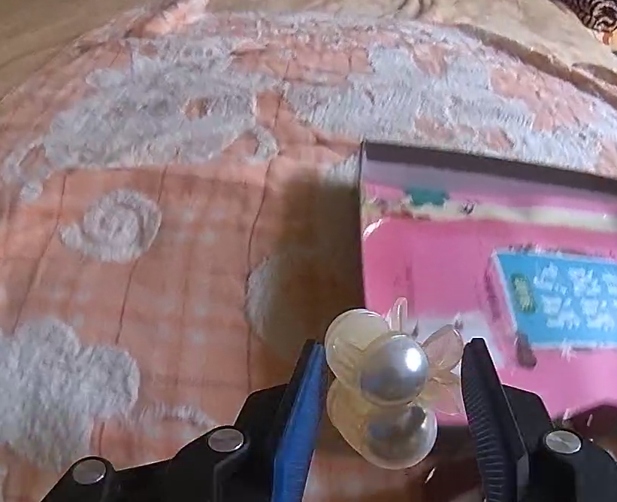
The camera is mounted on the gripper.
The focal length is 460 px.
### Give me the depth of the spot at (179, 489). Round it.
3 inches

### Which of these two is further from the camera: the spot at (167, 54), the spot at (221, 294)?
the spot at (167, 54)

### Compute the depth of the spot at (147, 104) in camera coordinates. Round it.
17 inches

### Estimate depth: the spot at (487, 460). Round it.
3 inches

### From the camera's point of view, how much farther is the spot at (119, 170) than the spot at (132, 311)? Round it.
3 inches

